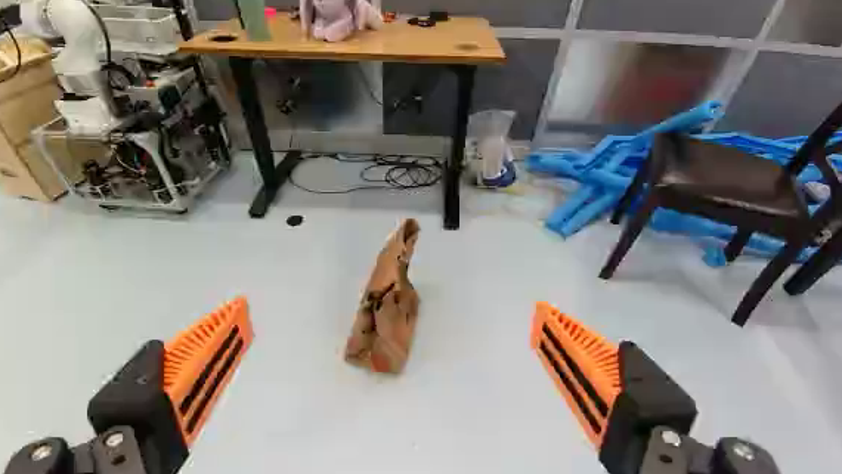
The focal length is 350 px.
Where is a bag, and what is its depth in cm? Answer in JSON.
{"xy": [386, 312], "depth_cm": 93.1}
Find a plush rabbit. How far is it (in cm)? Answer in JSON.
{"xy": [334, 9], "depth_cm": 114.5}
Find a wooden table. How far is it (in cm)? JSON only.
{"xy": [427, 47], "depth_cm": 115.3}
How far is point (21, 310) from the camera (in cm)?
120.0
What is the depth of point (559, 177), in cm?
188.4
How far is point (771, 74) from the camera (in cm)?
166.2
